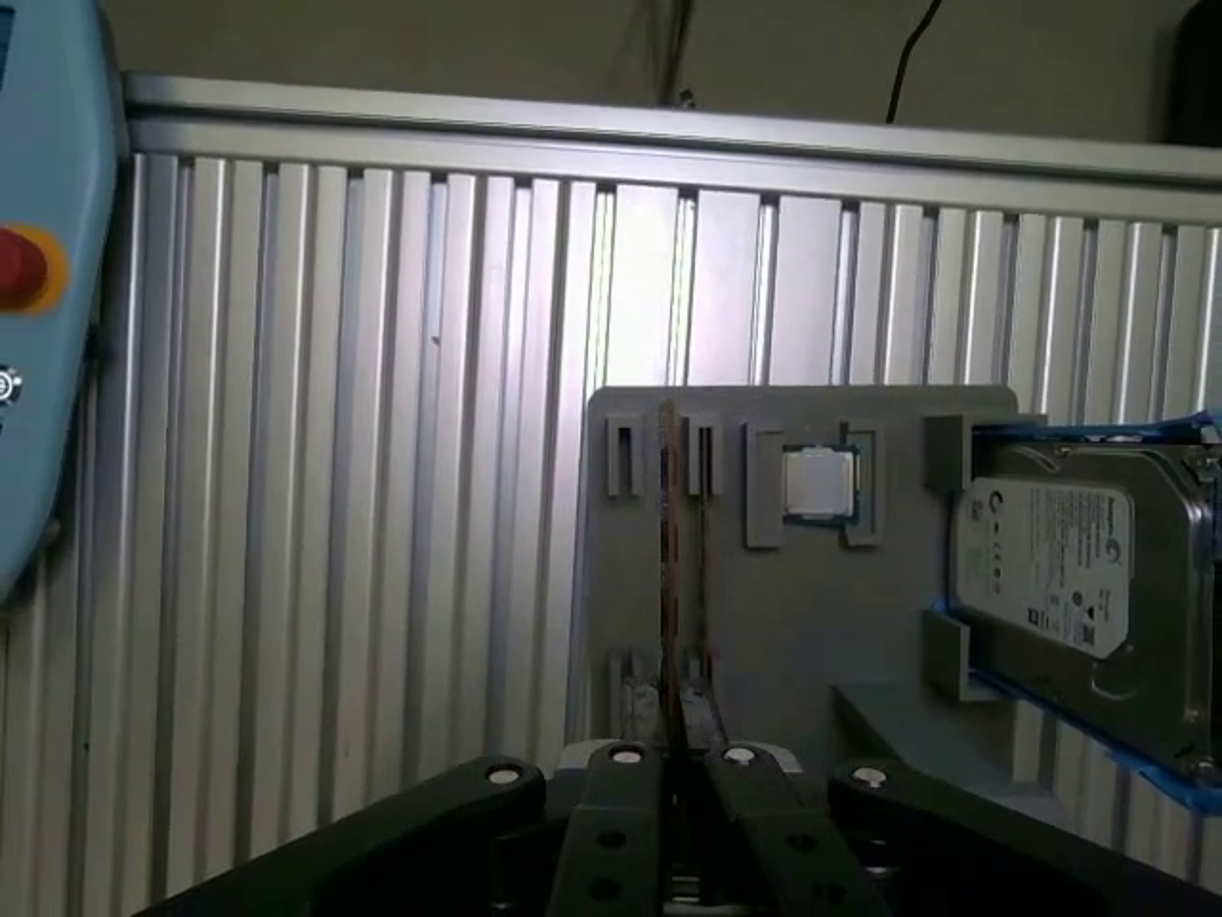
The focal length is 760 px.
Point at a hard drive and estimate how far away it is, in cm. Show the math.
Pixel: (1083, 543)
Edge pixels: (1085, 442), (1085, 723)
Span in pixels = 723 - 442 = 281 px
Actual span ≈ 9.8 cm
Distance from the camera = focal length · actual span / span in pixels = 760 · 9.8 / 281 = 26.5 cm
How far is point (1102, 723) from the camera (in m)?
0.254
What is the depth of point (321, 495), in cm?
35.6
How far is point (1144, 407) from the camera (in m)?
0.364
